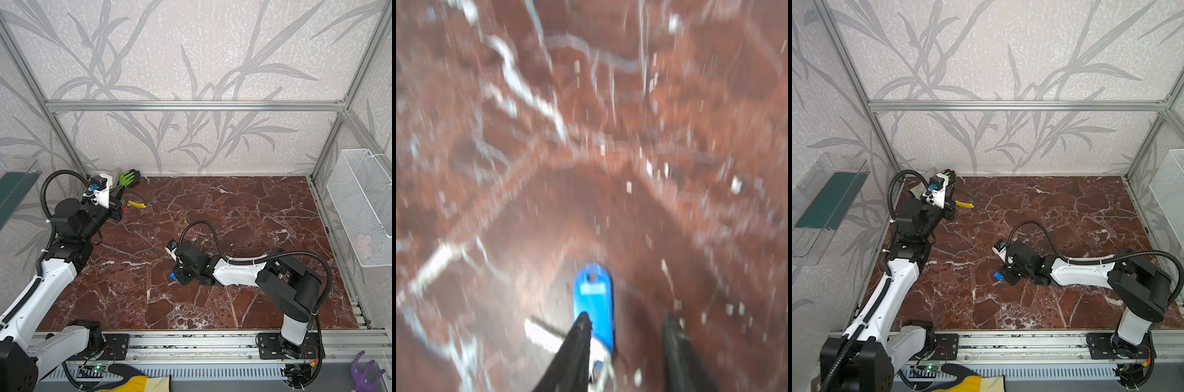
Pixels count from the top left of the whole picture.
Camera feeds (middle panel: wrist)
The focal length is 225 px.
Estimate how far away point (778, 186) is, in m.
0.13
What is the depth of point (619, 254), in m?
0.13
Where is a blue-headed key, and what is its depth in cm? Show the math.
Position in the image: (593, 296)
Edge pixels: (573, 309), (613, 308)
Apparent span = sqrt((613 - 573)^2 + (309 - 308)^2) = 40 px
Real span: about 2.3 cm
Depth = focal length * real span / apparent span = 225 * 2.3 / 40 = 12.9 cm
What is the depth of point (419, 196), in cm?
16.0
